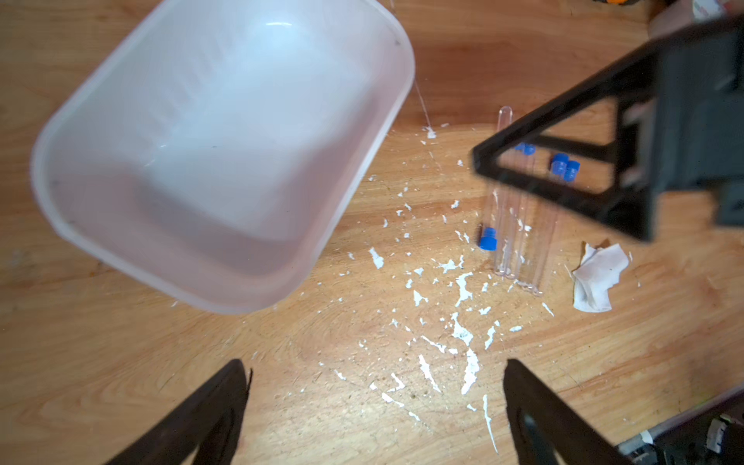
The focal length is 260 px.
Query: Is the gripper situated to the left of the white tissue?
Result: Yep.
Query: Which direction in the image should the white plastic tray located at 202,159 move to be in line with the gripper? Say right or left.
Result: Right.
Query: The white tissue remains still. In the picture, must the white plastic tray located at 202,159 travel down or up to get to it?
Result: Down.
